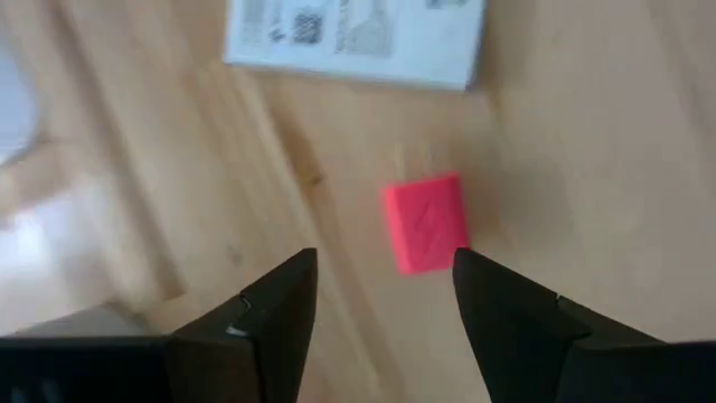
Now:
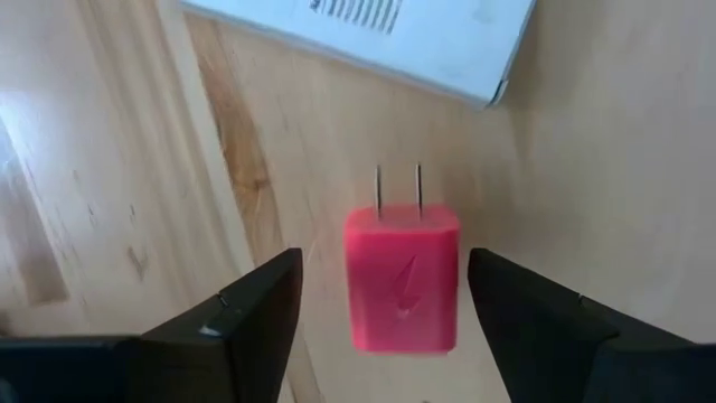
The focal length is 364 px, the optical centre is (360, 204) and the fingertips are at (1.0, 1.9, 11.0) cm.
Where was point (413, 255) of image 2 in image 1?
[429, 199]
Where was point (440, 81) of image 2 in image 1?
[428, 79]
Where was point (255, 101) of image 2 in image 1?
[306, 123]
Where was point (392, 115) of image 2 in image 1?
[402, 112]
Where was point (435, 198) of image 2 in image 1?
[445, 167]
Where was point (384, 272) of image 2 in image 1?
[412, 215]
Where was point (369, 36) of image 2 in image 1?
[374, 60]
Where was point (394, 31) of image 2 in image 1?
[390, 54]
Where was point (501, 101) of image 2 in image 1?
[475, 84]
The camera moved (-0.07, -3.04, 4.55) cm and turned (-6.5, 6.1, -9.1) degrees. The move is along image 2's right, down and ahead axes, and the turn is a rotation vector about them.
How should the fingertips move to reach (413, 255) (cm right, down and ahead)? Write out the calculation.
Match in image 1: (429, 199)
Lens distortion: small
Corrected for the turn = (429, 199) rotated by (6.5, -6.1, 9.1) degrees = (393, 166)
Shift in y = 166 - 255 = -89 px
Pixels from centre = 166 - 204 = -38 px
Depth = (focal length × move down - pixels from centre × move ahead) / shift = (364 × (-3.04) - (-38) × 4.55) / (-89) = (-1106.56 - (-172.9)) / (-89) = -933.66 / (-89) = 10.5 cm
Right of the camera = (x - centre x) × depth / focal length = (413 - 360) × 10.5 / 364 = 1.5 cm
Down from the camera = (y - centre y) × depth / focal length = (255 - 204) × 10.5 / 364 = 1.5 cm
Offset = (right, down, depth) - fingertips = (1.5, 1.5, 10.5) - (1.0, 1.9, 11.0) = (0.5, -0.4, -0.5) cm
Between the fingers? yes
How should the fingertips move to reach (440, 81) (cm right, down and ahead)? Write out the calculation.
Match in image 1: (428, 79)
Lens distortion: small
Corrected for the turn = (428, 79) rotated by (6.5, -6.1, 9.1) degrees = (413, 43)
Shift in y = 43 - 81 = -38 px
Pixels from centre = 43 - 204 = -161 px
Depth = (focal length × move down - pixels from centre × move ahead) / shift = (364 × (-3.04) - (-161) × 4.55) / (-38) = (-1106.56 - (-732.55)) / (-38) = -374.01 / (-38) = 9.8 cm
Right of the camera = (x - centre x) × depth / focal length = (440 - 360) × 9.8 / 364 = 2.2 cm
Down from the camera = (y - centre y) × depth / focal length = (81 - 204) × 9.8 / 364 = -3.3 cm
Offset = (right, down, depth) - fingertips = (2.2, -3.3, 9.8) - (1.0, 1.9, 11.0) = (1.2, -5.2, -1.2) cm
Between the fingers? no
